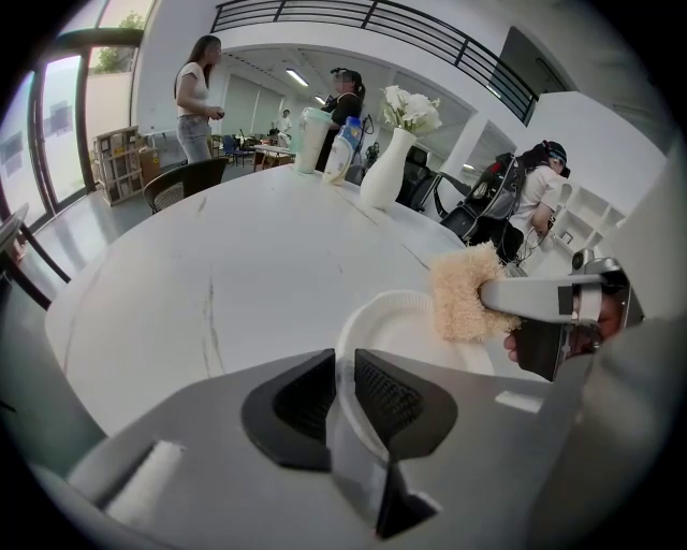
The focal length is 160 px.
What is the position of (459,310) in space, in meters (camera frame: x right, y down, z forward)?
(0.107, 0.036, 0.126)

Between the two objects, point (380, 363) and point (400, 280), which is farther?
point (400, 280)

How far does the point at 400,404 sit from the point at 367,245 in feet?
0.692

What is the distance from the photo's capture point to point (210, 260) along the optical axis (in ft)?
0.426

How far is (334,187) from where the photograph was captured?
0.427 meters

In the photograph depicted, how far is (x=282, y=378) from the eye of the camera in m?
0.067

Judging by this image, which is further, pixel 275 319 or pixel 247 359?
pixel 275 319

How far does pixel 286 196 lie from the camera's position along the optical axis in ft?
0.932

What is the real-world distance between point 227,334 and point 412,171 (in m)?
2.046

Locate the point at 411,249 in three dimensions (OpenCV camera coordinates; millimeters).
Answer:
(133, -42, 296)

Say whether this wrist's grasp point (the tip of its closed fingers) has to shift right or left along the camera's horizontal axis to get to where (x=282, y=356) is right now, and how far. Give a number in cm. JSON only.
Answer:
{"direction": "left", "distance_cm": 4.8}

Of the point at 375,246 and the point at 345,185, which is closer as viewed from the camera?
the point at 375,246

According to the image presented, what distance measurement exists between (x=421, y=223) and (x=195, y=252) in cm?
53.8

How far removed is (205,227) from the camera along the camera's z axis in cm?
15.7

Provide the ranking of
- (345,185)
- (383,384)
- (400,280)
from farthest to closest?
(345,185), (400,280), (383,384)

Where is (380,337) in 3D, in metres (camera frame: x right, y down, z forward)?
(0.032, 0.057, 0.130)

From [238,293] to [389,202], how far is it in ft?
1.339

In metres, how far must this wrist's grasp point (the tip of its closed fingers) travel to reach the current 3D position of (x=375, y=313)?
0.043

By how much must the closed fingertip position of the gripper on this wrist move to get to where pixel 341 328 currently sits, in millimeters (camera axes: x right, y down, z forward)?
(-9, -6, 20)

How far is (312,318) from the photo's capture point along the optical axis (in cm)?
12.8

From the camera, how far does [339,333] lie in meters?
0.125

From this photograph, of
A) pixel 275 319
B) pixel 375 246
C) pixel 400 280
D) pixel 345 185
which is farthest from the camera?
pixel 345 185

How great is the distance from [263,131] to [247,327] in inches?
232.13

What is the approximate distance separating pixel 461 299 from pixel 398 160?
365mm

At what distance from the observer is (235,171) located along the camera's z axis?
2691 millimetres

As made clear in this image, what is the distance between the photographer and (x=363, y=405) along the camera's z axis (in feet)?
0.298

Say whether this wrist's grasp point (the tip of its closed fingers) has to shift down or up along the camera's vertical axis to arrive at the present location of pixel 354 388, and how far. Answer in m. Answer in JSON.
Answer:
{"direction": "down", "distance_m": 0.032}
